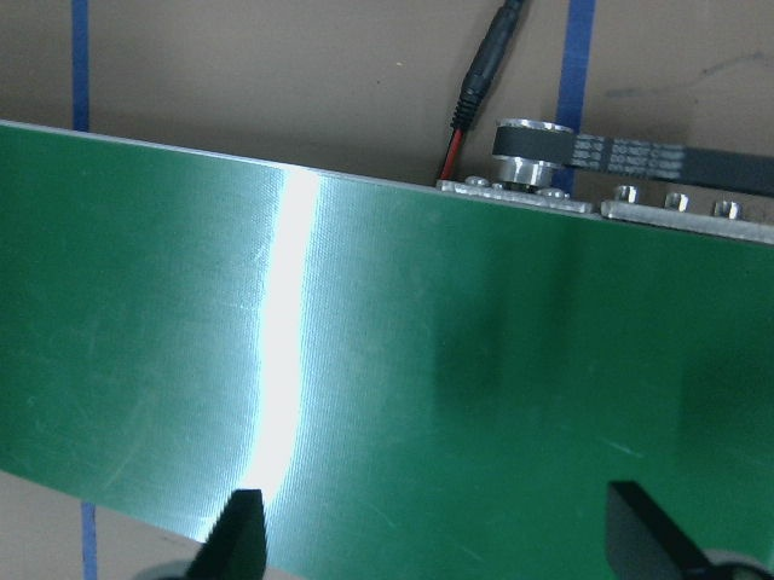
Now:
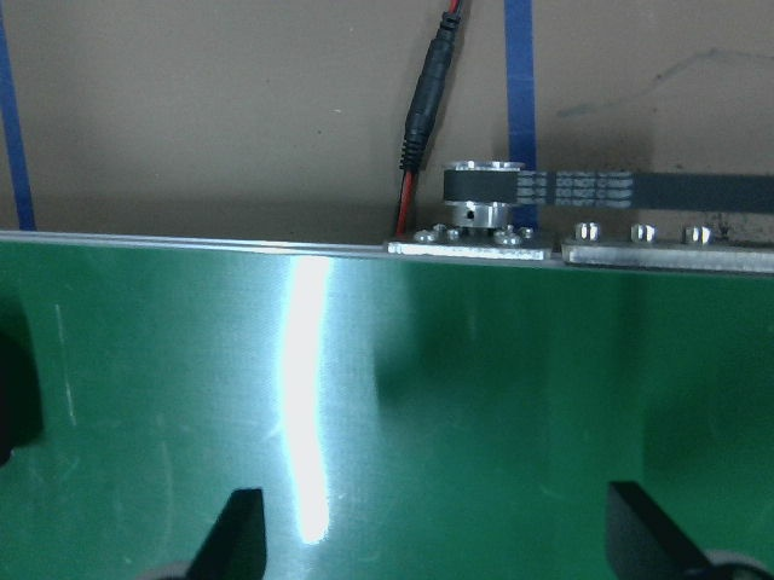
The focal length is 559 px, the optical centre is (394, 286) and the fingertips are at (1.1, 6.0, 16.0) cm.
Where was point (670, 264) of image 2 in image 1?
[700, 228]
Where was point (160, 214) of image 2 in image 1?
[212, 140]
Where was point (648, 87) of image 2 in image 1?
[694, 79]
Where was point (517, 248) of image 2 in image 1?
[560, 199]
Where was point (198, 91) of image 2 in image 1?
[268, 28]
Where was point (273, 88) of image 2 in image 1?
[341, 35]
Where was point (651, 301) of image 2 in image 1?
[676, 260]
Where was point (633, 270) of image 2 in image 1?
[664, 229]
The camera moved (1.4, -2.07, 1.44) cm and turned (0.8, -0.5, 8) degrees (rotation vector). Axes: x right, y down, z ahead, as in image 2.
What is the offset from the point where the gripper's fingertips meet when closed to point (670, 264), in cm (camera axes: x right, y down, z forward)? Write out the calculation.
In image 1: (700, 228)
Lens distortion: small
Corrected for the turn = (700, 228) rotated by (-0.8, 0.5, -8) degrees = (695, 193)
Disparity in y = 193 - 264 = -71 px
Pixels from centre = 193 - 286 = -93 px
Depth = (focal length · move down - pixels from centre · move ahead) / disparity = (559 · (-2.07) - (-93) · 1.44) / (-71) = (-1157.13 - (-133.92)) / (-71) = -1023.21 / (-71) = 14.4 cm
Right of the camera = (x - centre x) · depth / focal length = (670 - 394) · 14.4 / 559 = 7.1 cm
Down from the camera = (y - centre y) · depth / focal length = (264 - 286) · 14.4 / 559 = -0.6 cm
Offset = (right, down, depth) - fingertips = (7.1, -0.6, 14.4) - (1.1, 6.0, 16.0) = (6.0, -6.6, -1.6) cm
Between the fingers? no
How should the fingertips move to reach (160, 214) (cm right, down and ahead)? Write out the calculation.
In image 1: (212, 140)
Lens distortion: small
Corrected for the turn = (212, 140) rotated by (-0.8, 0.5, -8) degrees = (200, 175)
Disparity in x = 200 - 160 = 40 px
Pixels from centre = 200 - 394 = -194 px
Depth = (focal length · move right - pixels from centre · move ahead) / disparity = (559 · 1.4 - (-194) · 1.44) / 40 = (782.6 - (-279.36)) / 40 = 1061.96 / 40 = 26.5 cm
Right of the camera = (x - centre x) · depth / focal length = (160 - 394) · 26.5 / 559 = -11.1 cm
Down from the camera = (y - centre y) · depth / focal length = (214 - 286) · 26.5 / 559 = -3.4 cm
Offset = (right, down, depth) - fingertips = (-11.1, -3.4, 26.5) - (1.1, 6.0, 16.0) = (-12.2, -9.4, 10.5) cm
Between the fingers? no
